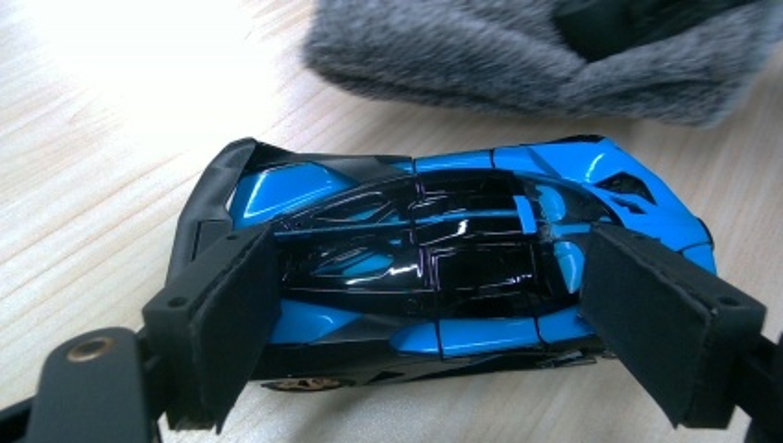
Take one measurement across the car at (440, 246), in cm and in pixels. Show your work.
Actual size ≈ 5.9 cm
Edge pixels: (440, 155), (442, 375)
Apparent size = √((442 − 440)² + (375 − 155)²) = 220 px
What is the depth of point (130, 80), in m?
0.186
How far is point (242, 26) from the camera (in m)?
0.208
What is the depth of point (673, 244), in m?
0.098
